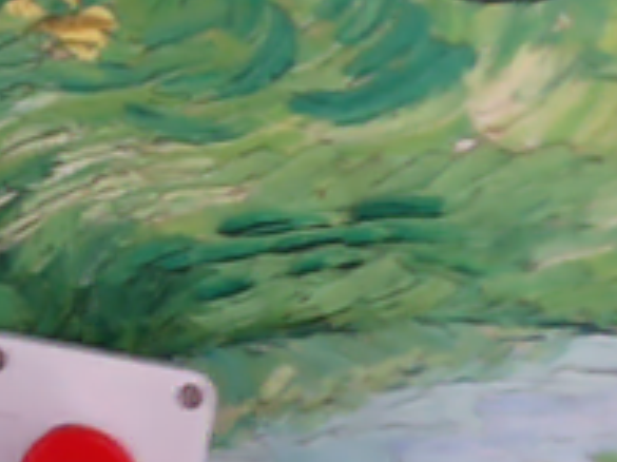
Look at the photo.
**Question:** Point column 147, row 431 — depth, in cm? Return JSON.
**Answer:** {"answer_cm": 40.4}

**Question:** Distance of point column 321, row 457 from camera < 100cm? Return JSON.
**Answer:** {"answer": true}

**Question:** How far are point column 219, row 83 and point column 321, row 457 from each other, in cm? Return JSON.
**Answer:** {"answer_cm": 12.8}

**Question:** How far from the camera would you say point column 577, row 112 is, in cm? Return JSON.
**Answer:** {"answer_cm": 50.8}

**Question:** Quick one: depth of point column 219, row 83, in cm? Return JSON.
**Answer:** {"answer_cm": 48.4}

**Question:** What's the camera's distance to point column 349, row 248, in cm? Return JSON.
**Answer:** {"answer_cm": 48.9}

**Question:** Point column 577, row 112 is how far from point column 349, row 248, in cm? Return JSON.
**Answer:** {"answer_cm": 9.1}

**Question:** Please give distance of point column 147, row 431 from point column 346, row 435. Answer in cm. Return JSON.
**Answer:** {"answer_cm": 10.0}

